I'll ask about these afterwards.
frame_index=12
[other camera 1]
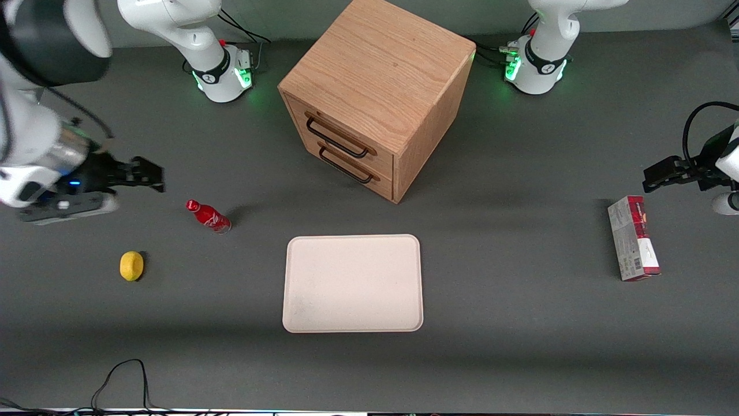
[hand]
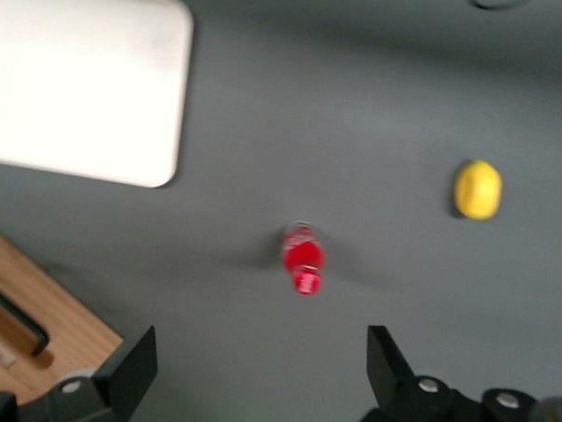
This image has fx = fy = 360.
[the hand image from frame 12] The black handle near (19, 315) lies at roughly 46cm from the camera.
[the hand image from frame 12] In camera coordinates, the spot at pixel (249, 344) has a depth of 61cm.
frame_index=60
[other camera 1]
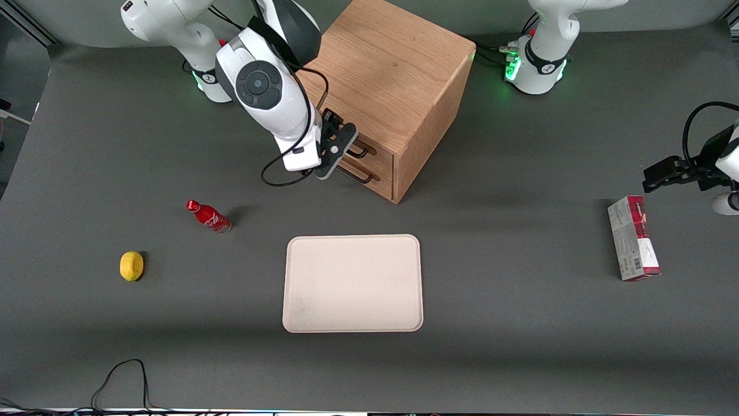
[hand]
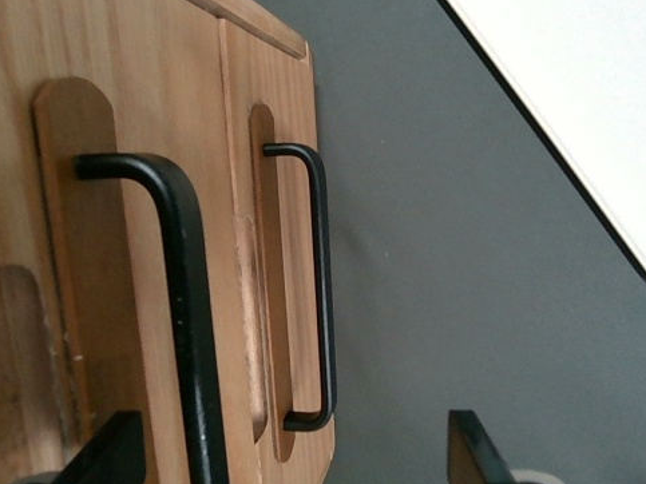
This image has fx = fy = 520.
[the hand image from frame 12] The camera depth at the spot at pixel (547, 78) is 52cm.
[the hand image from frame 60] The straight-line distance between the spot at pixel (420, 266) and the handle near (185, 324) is 29cm.
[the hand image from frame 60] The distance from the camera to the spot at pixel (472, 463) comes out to 11cm.
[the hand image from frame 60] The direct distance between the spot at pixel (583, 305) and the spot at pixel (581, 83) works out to 16cm.
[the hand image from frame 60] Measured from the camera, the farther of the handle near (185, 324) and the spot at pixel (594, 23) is the spot at pixel (594, 23).
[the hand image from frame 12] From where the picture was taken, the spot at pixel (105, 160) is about 55cm away.
